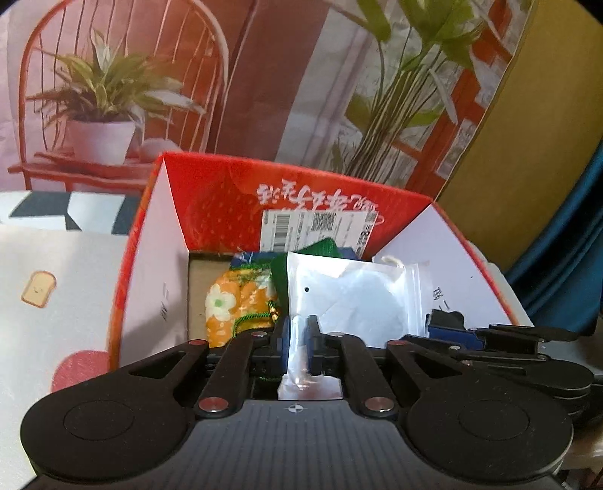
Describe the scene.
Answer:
A black gripper is in front of an open box with a red printed inner flap and white side panels. Inside the box are a clear-and-white plastic packet, an orange item with a flower pattern and something green. Behind it is a printed backdrop showing potted plants and a chair, with a blue cloth at the right.
What's nearer the camera in this picture, the open red cardboard box located at (222, 199) or the surface at (124, 171)?
Answer:
the open red cardboard box located at (222, 199)
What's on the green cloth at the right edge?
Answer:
The cloth at the right edge is blue, not green, and nothing can be seen resting on it.
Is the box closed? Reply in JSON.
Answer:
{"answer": "no"}
